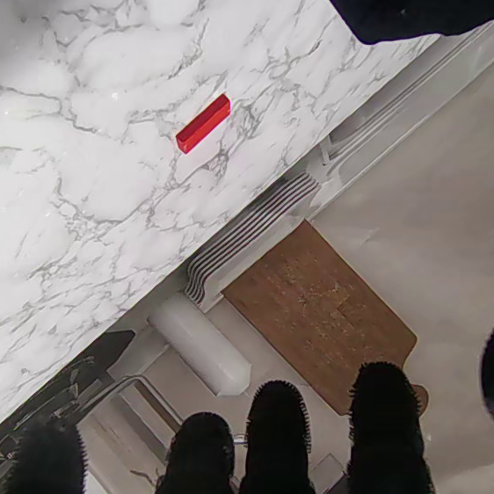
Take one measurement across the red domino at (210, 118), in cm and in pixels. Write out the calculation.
Physical size ~ 4.7 cm
Endpoints: (178, 147), (230, 100)
Apparent size = sqrt((230 - 178)**2 + (147 - 100)**2) = 70 px
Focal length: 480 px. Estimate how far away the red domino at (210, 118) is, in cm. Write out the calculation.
Distance from the camera = focal length * physical size / apparent size = 480 * 4.7 / 70 = 32.2 cm
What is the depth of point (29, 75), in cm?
17.9
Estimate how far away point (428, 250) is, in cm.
71.0
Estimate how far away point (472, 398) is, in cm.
68.9
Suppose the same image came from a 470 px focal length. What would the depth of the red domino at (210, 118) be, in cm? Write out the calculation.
Distance from the camera = focal length * physical size / apparent size = 470 * 4.7 / 70 = 31.6 cm
